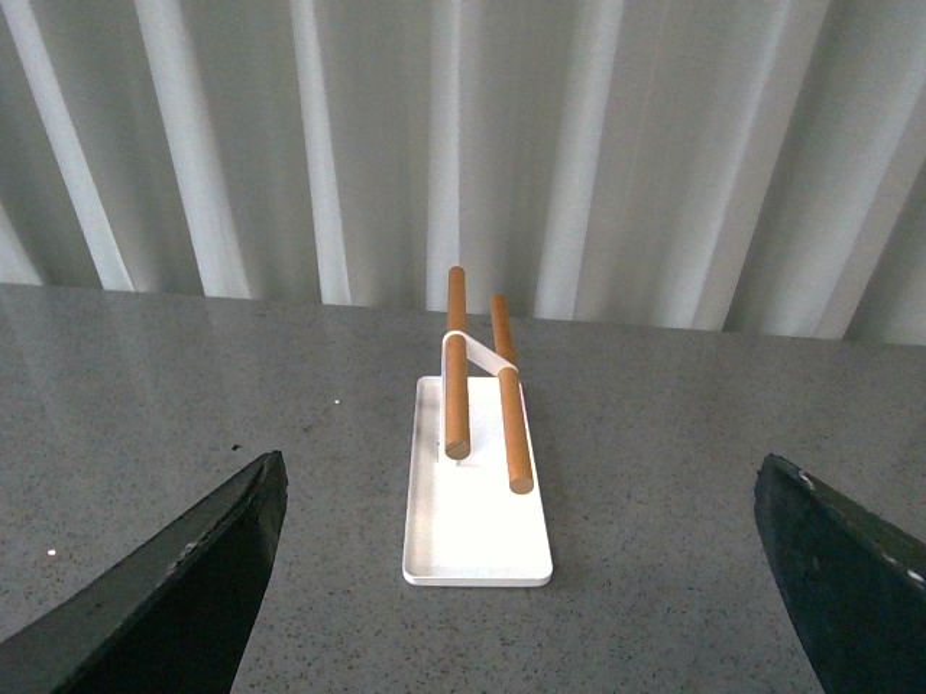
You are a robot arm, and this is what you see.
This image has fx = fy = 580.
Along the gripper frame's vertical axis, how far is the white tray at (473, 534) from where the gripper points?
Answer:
down by 26.7 cm
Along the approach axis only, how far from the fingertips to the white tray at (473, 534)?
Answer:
around 23.5 cm
